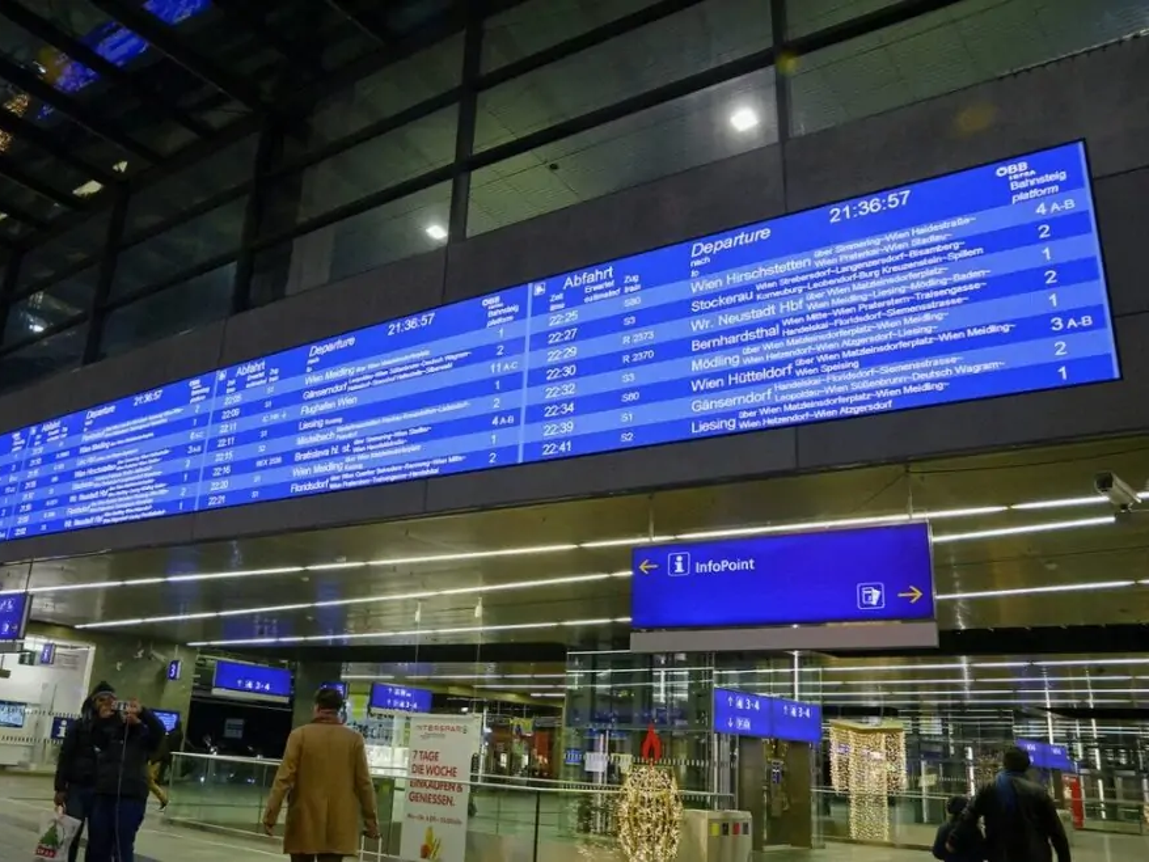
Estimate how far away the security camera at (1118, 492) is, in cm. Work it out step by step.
Edges: (1098, 473), (1134, 508)
Real span ≈ 25.9 cm
Apparent span = √((1134 − 1098)² + (508 − 473)²) = 50 px
Focal length ≈ 970 px
Distance from the camera = focal length × real span / apparent span = 970 × 25.9 / 50 = 502.5 cm
